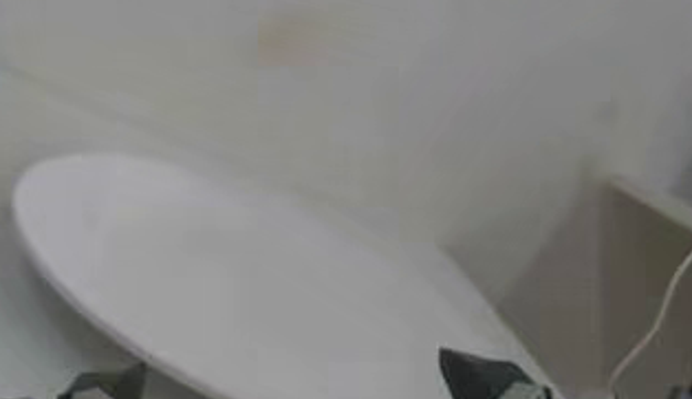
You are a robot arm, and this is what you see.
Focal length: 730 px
Is pixel 569,318 located more distant from the camera compared to pixel 415,29?

Yep.

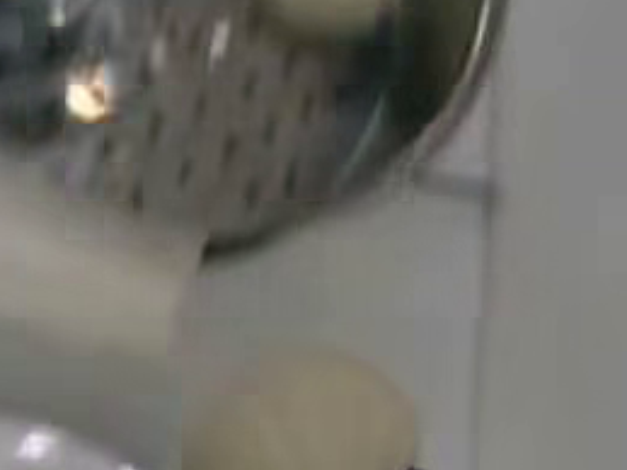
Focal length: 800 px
Is pixel 565,86 located more distant from the camera compared to pixel 182,25?

Yep.

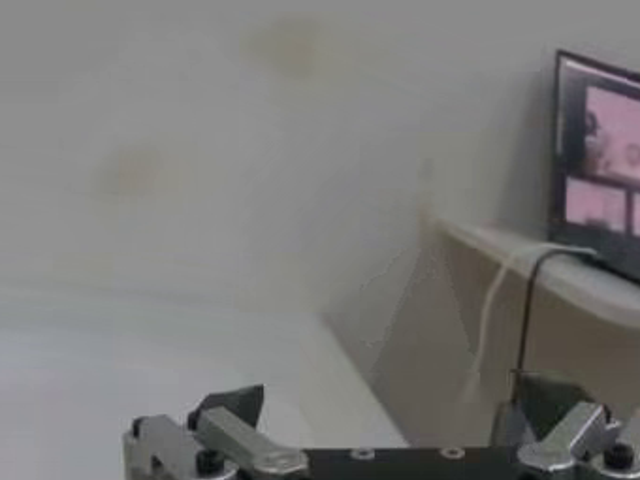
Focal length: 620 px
Is pixel 492,467 located more distant from the camera compared to pixel 386,95?

Nope.

